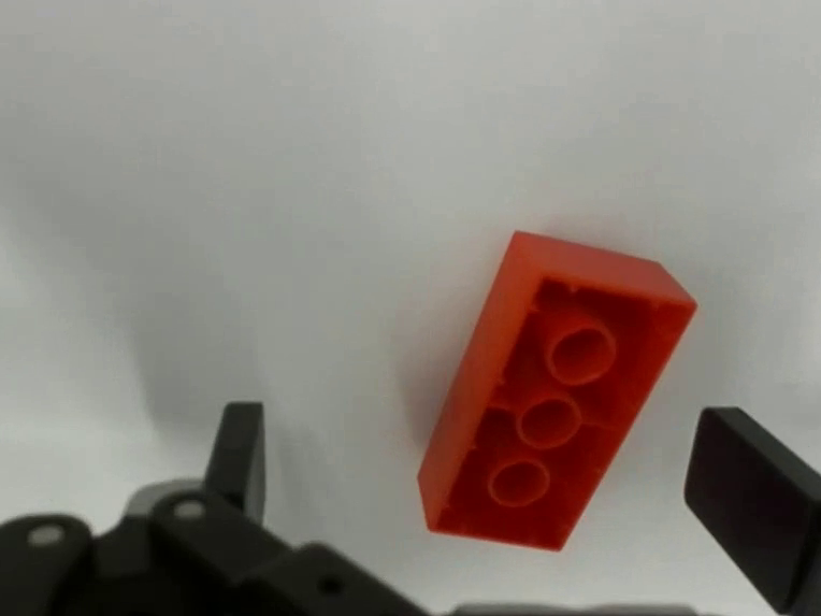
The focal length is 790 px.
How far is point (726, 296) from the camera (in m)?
0.168
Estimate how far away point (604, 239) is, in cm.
16.0
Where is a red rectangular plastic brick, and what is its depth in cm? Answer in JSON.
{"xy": [587, 313], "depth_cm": 14.5}
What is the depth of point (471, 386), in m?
0.163
